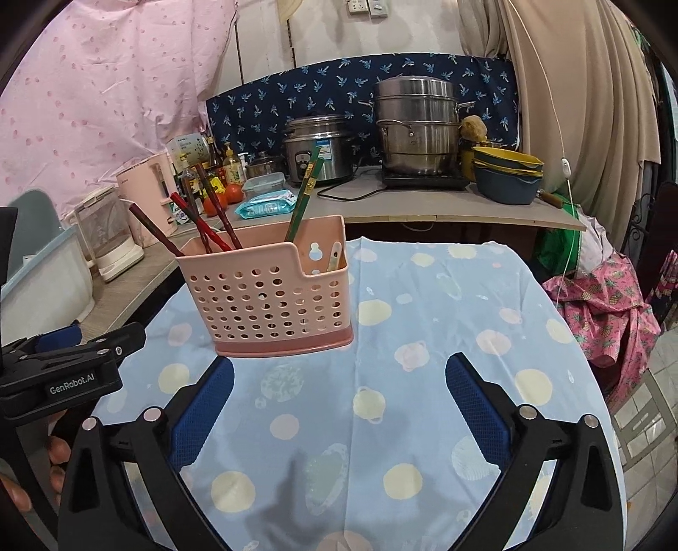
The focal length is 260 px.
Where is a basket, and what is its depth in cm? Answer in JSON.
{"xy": [269, 297], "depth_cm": 26.7}
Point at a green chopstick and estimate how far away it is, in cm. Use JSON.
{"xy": [302, 198], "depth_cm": 25.3}
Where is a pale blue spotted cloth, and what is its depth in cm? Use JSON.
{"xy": [351, 446], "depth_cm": 21.1}
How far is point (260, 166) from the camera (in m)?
1.00
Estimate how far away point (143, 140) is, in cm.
66.4
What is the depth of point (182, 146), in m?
0.89
